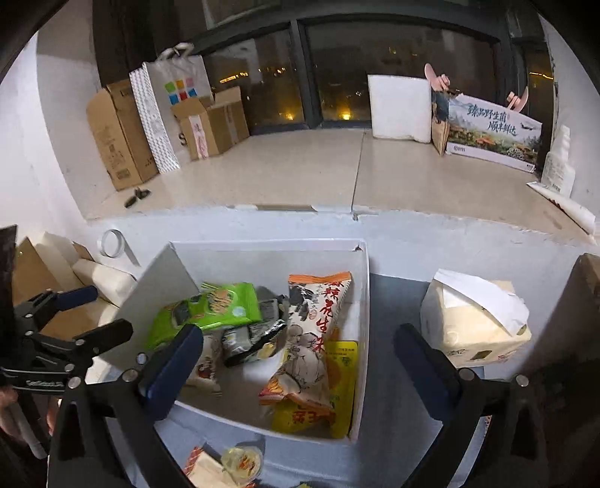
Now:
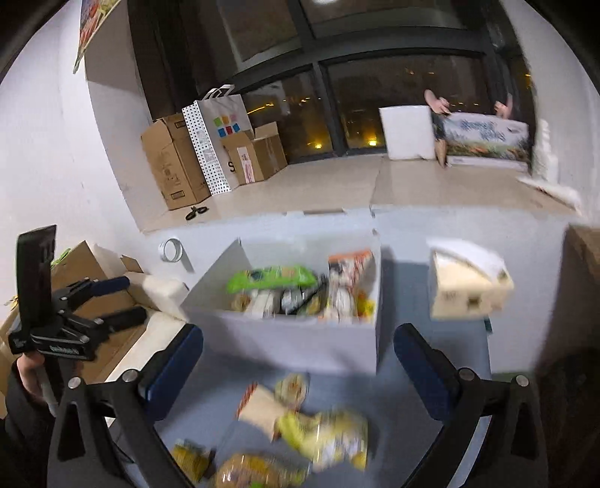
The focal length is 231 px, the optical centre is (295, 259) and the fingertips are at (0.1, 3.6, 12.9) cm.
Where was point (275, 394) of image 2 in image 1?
[222, 465]
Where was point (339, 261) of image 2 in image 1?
[305, 289]
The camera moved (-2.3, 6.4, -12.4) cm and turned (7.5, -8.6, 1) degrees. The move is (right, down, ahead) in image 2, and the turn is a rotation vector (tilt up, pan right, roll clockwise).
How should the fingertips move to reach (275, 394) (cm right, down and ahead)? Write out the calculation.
Same point in image 1: (222, 465)
Lens distortion: too large to triangulate
Estimated depth: about 27.6 cm
Right of the camera: about -2.8 cm
Down from the camera: about 18.4 cm
From the fingertips = (right, down, depth) - fingertips = (-2.8, 18.4, 27.6) - (0.1, 3.6, 12.9) = (-2.9, 14.8, 14.7) cm
Would the fingertips close on that exact spot? no
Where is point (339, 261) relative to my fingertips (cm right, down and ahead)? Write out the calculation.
Same point in image 1: (305, 289)
Lens distortion: small
Corrected for the turn = (305, 289) rotated by (-7.5, 8.6, -1) degrees = (342, 321)
Shift in y = 321 - 261 = 60 px
Pixels from centre = 321 - 259 = 62 px
Depth = (focal length * move down - pixels from centre * move ahead) / shift = (231 * 6.4 - 62 * (-12.4)) / 60 = (1478.4 - (-768.8)) / 60 = 2247.2 / 60 = 37.5 cm
Right of the camera: about 7.3 cm
Down from the camera: about 0.2 cm
From the fingertips = (right, down, depth) - fingertips = (7.3, 0.2, 37.5) - (0.1, 3.6, 12.9) = (7.2, -3.4, 24.6) cm
Would the fingertips close on that exact spot? no
